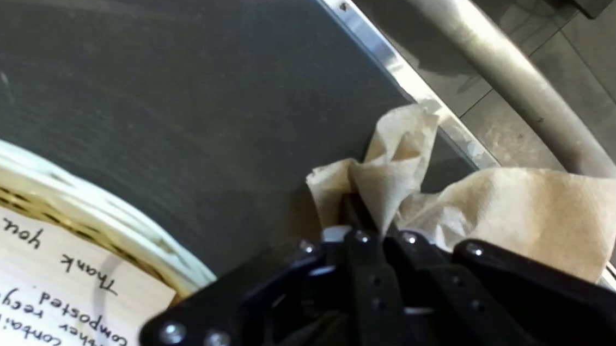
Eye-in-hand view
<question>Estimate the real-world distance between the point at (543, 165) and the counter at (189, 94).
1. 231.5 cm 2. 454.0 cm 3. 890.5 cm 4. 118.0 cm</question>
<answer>4</answer>
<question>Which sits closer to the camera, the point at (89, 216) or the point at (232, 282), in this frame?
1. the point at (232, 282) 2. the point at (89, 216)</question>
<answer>1</answer>
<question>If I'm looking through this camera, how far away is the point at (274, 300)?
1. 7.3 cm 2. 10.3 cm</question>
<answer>2</answer>
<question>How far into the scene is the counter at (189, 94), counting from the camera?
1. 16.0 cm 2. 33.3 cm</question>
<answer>1</answer>
